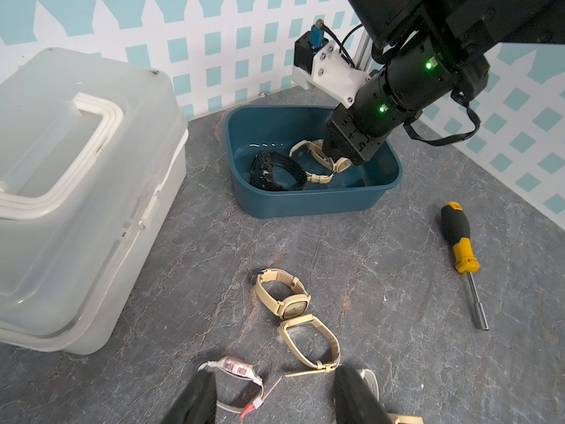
If the photo were rotated 180 degrees, would the chunky black watch be to the right or left of the white handle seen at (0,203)?
A. right B. left
B

If x-coordinates increased from the right edge toward the left edge, would the white handle have a higher x-coordinate than the chunky black watch?
A. yes B. no
A

Which fits the blank to make this false, closer to or farther from: 'the white handle is ___ the camera than the chunky black watch'?
A. closer to B. farther from
B

Assuming the white handle and the chunky black watch were identical in real size, which would cover fewer pixels, the chunky black watch or the white handle?
A. the chunky black watch B. the white handle
A

